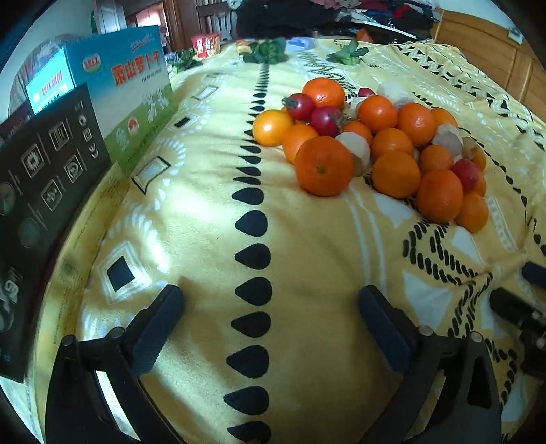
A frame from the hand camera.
How far away from the viewer does the point at column 256, row 70 sit (cm)? Use a full sentence. Answer: Looking through the camera, the point at column 256, row 70 is about 32.8 cm away.
Check whether the point at column 393, row 100 lies at a greater depth than the point at column 431, row 265. (yes/no) Answer: yes
Which of the point at column 176, row 89 and the point at column 428, row 320 is at the front, depth-wise? Use a full sentence. Answer: Comparing the point at column 176, row 89 and the point at column 428, row 320, the smaller distance from the camera belongs to the point at column 428, row 320.
Distance of the point at column 267, row 377 from camera < 10 cm? (yes/no) Answer: yes
What depth does the camera see the point at column 264, row 310 at (cm)? Use a full sentence. Answer: Seen from the camera, the point at column 264, row 310 lies at a depth of 9.2 cm.
For the log: distance between the point at column 176, row 89 and the point at column 256, row 70 (cm)? Use a full sentence. Answer: The distance separating the point at column 176, row 89 and the point at column 256, row 70 is roughly 16.5 cm.
